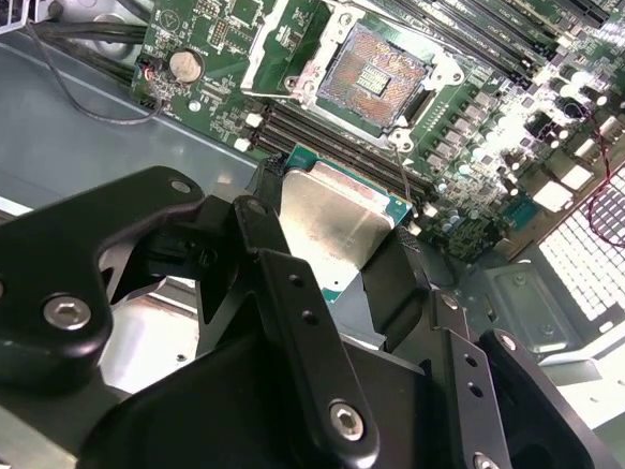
Point (219, 378) sits 7.0 centimeters from the camera.
Measured from the camera, the farther of the green circuit board near (212, 29) and point (525, 215) is point (525, 215).
Point (327, 404) has a depth from the camera of 6.5 centimeters.
A string stretched from the green circuit board near (212, 29) to the cpu cover near (264, 35) would measure 6.0 centimeters.
The distance from point (47, 220) to point (525, 215) is 33.2 centimeters.
The cpu cover near (264, 35) lies at roughly 22.5 centimeters from the camera.
